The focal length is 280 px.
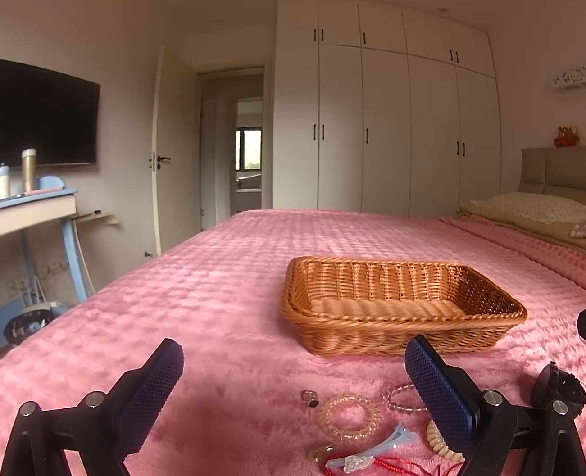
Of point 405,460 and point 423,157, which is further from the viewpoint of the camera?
point 423,157

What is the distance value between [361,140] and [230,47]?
1735mm

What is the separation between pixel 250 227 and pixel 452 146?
199.4 centimetres

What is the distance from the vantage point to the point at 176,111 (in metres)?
2.268

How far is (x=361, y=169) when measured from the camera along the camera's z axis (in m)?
2.124

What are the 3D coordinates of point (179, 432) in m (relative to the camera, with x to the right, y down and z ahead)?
(-0.085, 0.142, 0.156)

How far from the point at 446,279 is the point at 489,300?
0.321 feet

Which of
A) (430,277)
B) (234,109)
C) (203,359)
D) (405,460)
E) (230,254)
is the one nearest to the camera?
(405,460)

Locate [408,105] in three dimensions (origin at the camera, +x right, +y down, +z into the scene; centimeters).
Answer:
(94.9, -112.0, 198.0)

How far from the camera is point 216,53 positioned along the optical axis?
7.821 feet

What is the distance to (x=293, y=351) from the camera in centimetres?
27.3

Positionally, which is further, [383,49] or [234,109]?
[234,109]

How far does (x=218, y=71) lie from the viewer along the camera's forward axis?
255.9 cm

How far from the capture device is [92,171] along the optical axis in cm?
142.6

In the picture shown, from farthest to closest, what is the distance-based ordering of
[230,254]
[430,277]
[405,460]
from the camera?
1. [230,254]
2. [430,277]
3. [405,460]

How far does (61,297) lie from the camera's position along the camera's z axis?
1134mm

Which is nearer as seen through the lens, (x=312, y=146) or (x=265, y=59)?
(x=312, y=146)

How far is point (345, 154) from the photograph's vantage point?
2.107 metres

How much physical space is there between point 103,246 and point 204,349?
1.764 metres

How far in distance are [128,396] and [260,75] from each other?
3.405m

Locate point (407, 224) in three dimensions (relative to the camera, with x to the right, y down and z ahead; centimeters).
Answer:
(50.7, -6.5, 116.1)

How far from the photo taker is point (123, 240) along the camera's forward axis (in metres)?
1.774

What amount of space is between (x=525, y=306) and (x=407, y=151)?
196.7 cm
